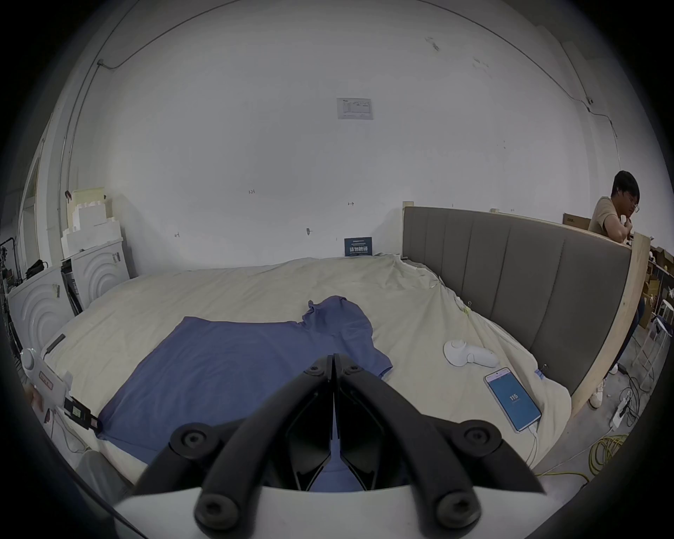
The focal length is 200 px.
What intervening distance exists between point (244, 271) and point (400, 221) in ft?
3.296

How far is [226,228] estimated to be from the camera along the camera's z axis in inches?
45.28

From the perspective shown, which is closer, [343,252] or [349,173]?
[349,173]

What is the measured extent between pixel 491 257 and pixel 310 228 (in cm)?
98.8

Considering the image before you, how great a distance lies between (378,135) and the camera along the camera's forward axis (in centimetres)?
104.9

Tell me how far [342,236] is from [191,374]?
1.066 m

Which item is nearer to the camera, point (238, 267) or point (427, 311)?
point (427, 311)

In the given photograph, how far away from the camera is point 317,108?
967mm

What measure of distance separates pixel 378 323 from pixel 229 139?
1339 millimetres

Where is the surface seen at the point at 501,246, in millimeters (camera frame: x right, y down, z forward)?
(420, -60, 396)

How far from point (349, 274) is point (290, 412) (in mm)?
853

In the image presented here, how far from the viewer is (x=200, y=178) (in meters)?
1.030

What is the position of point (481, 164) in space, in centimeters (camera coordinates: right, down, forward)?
(111.0, -81.1, 112.6)

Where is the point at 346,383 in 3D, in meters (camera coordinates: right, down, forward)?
(0.004, 0.048, 0.076)

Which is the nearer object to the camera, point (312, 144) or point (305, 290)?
point (305, 290)

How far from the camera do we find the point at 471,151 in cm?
109.4

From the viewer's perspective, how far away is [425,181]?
3.803ft

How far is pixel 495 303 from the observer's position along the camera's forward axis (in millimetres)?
423

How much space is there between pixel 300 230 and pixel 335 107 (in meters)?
0.824

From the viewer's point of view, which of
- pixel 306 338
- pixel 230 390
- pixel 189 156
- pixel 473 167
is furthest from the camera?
pixel 473 167

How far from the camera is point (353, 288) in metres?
0.745

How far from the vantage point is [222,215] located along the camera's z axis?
112.4 cm

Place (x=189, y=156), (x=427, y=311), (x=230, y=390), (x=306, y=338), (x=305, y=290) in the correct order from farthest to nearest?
(x=189, y=156) → (x=305, y=290) → (x=427, y=311) → (x=306, y=338) → (x=230, y=390)
